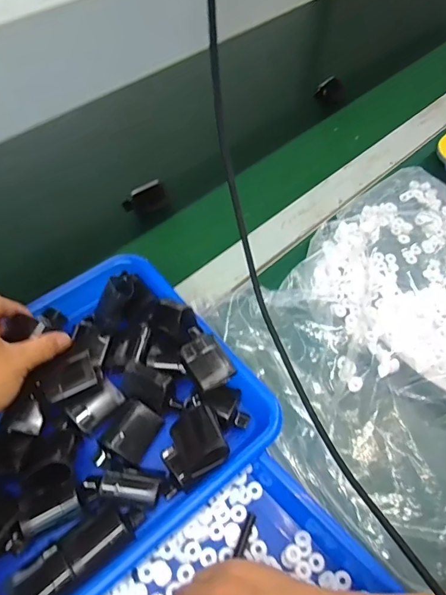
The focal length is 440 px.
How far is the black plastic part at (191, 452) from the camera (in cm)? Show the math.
Endpoints: (165, 466), (220, 424)
Real size ~ 5.5 cm
Size in the image = sqrt((220 - 165)**2 + (466 - 424)**2) = 69 px
Depth = focal length * real size / size in the image = 440 * 5.5 / 69 = 35.1 cm
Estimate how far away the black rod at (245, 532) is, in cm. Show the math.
Endpoints: (252, 513), (237, 558)
Real size ~ 4.0 cm
Size in the image = sqrt((252 - 237)**2 + (558 - 513)**2) = 47 px
Depth = focal length * real size / size in the image = 440 * 4.0 / 47 = 37.4 cm
